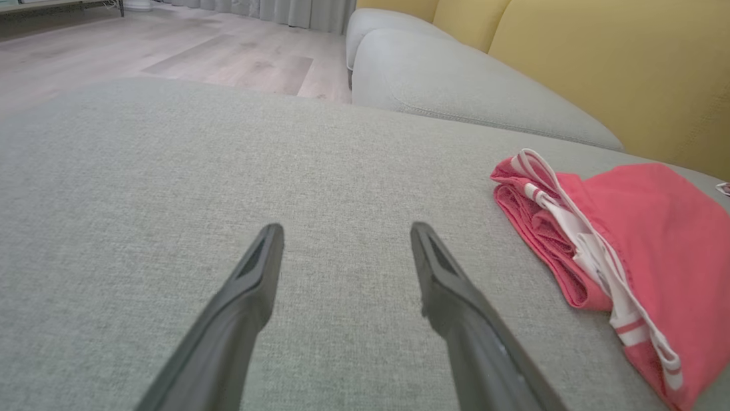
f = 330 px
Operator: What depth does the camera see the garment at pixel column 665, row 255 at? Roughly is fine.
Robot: 22cm
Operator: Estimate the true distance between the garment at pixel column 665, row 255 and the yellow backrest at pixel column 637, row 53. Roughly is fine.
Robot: 83cm
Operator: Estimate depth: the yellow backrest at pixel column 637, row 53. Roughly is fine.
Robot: 79cm
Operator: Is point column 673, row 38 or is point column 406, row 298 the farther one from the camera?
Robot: Point column 673, row 38
